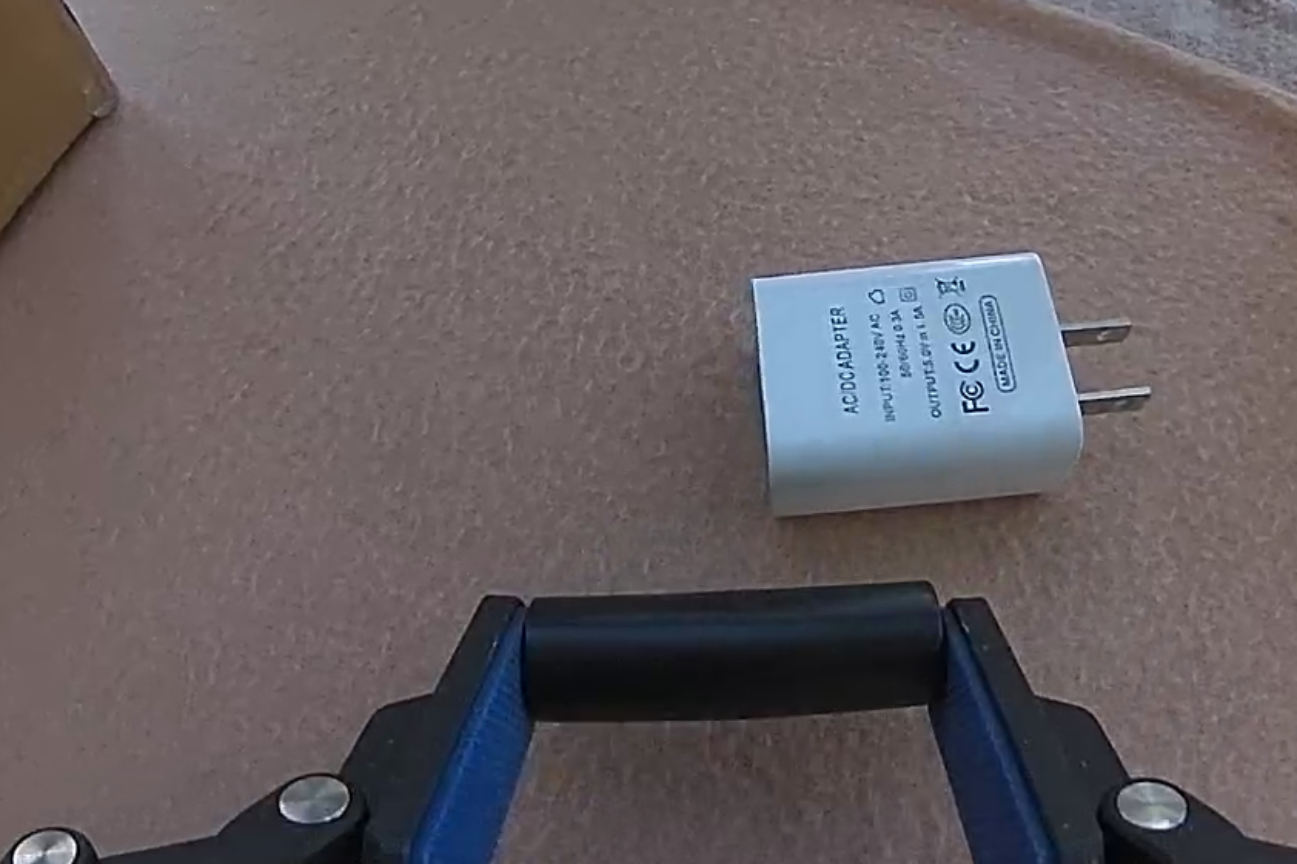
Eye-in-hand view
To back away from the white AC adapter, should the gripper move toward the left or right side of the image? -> Left.
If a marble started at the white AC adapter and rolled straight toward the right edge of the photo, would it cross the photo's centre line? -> No.
